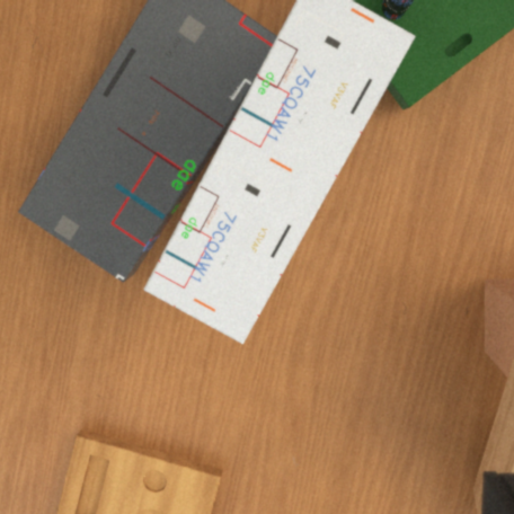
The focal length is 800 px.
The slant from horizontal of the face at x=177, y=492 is 0°.
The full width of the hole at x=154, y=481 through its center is 15 millimetres.
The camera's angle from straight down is 9°.
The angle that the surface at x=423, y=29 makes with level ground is 0°.
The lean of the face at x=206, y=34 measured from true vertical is 90°.
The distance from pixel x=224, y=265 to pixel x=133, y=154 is 167 millimetres.
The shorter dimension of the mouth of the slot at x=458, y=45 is 6 millimetres.
